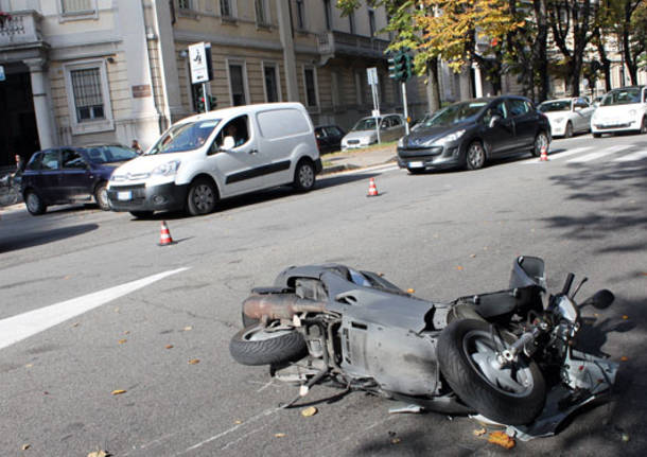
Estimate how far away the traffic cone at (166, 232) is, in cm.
943.8
